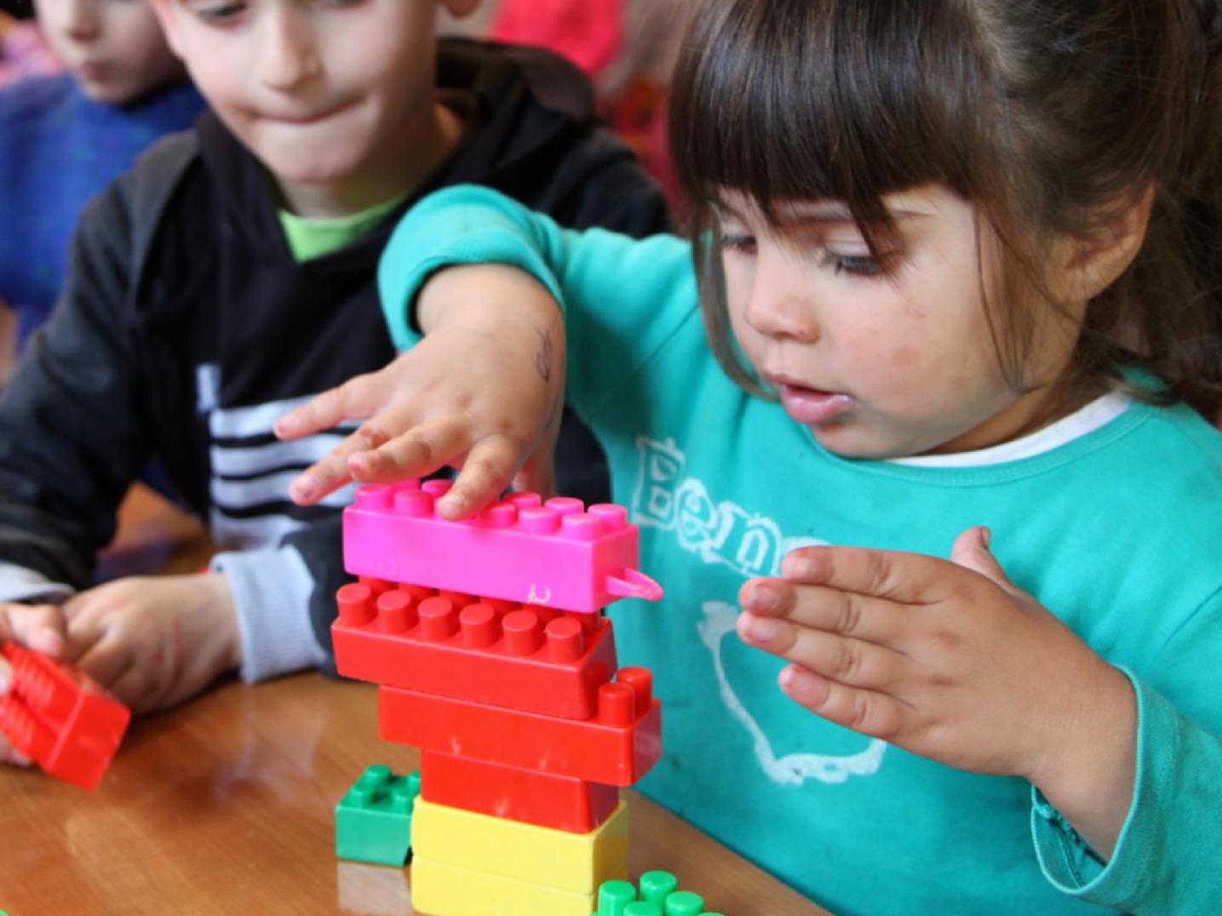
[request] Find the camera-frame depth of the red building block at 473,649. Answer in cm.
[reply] Approx. 65.4 cm.
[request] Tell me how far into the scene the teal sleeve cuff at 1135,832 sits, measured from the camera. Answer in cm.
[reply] Approx. 64.9 cm.
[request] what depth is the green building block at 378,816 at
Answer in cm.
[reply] Approx. 70.9 cm.
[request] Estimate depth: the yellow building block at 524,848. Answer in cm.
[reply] Approx. 66.8 cm.
